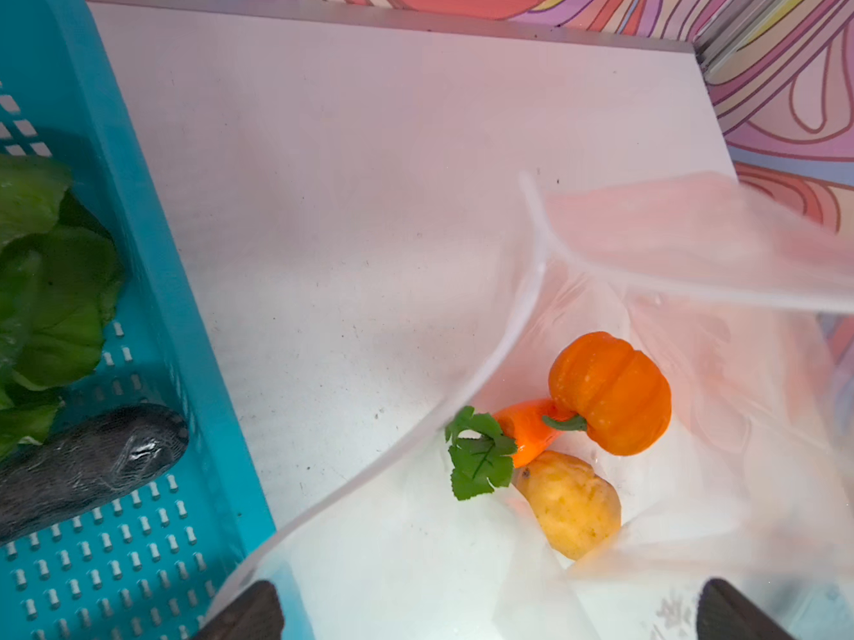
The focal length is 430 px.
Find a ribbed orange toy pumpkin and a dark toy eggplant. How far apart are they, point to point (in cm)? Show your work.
Ribbed orange toy pumpkin: at (611, 390), depth ≈ 26.7 cm
Dark toy eggplant: at (21, 477), depth ≈ 20.0 cm
Offset in the image plane ≈ 29.6 cm
Depth offset = 26.7 − 20.0 = 6.7 cm
Distance = √(offset in the image plane² + depth offset²) = √(29.6² + 6.7²) = 30.3 cm
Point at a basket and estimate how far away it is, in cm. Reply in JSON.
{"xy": [188, 319], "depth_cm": 18.1}
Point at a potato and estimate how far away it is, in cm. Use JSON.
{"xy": [572, 505], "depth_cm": 28.4}
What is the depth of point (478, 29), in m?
0.419
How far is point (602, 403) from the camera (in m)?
0.267
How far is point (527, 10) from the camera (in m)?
0.448
